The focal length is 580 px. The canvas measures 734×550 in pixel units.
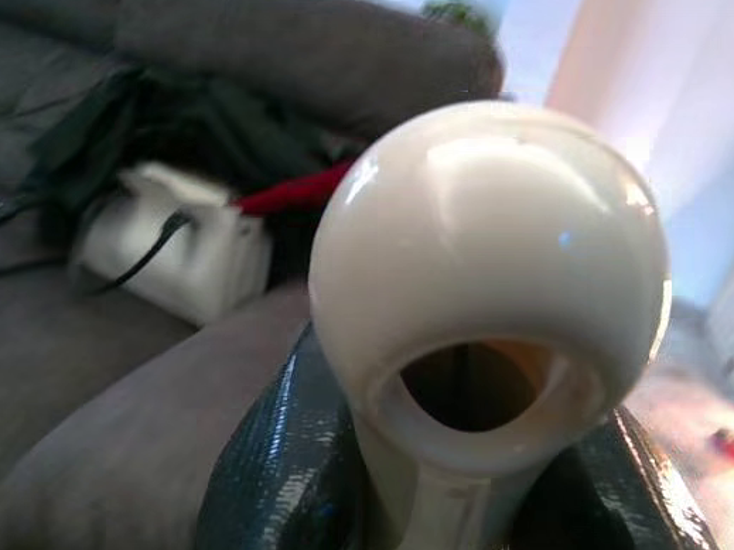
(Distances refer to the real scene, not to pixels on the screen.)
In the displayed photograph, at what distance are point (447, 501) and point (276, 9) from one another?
100.9cm

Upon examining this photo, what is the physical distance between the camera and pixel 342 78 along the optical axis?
0.938m

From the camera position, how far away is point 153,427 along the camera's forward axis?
484mm

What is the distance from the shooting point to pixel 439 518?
6.1 cm

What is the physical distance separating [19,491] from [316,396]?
521 millimetres

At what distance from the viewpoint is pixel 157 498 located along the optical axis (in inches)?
16.90

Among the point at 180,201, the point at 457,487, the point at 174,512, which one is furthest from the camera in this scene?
the point at 180,201

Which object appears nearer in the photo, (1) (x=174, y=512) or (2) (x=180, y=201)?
(1) (x=174, y=512)

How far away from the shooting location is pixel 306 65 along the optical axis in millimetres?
949

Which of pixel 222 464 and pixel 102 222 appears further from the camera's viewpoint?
pixel 102 222

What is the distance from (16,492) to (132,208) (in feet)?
1.556

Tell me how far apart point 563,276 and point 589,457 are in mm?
22

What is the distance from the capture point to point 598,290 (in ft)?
0.183

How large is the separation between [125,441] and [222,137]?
1.570 feet

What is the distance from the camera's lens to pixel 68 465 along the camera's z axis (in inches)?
18.22

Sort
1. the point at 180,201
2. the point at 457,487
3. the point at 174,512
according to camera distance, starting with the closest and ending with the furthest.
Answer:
the point at 457,487 → the point at 174,512 → the point at 180,201

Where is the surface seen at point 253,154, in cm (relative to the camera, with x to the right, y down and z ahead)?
(-15.9, -16.9, 82.0)

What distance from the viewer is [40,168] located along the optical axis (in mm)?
835

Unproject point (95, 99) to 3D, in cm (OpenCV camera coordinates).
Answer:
(-38.8, -25.1, 84.2)

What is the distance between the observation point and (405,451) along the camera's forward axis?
0.055 metres

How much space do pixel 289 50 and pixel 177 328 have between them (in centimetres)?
48.2

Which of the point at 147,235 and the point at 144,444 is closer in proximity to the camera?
the point at 144,444

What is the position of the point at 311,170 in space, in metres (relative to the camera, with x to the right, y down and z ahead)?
(-0.078, -0.149, 0.828)
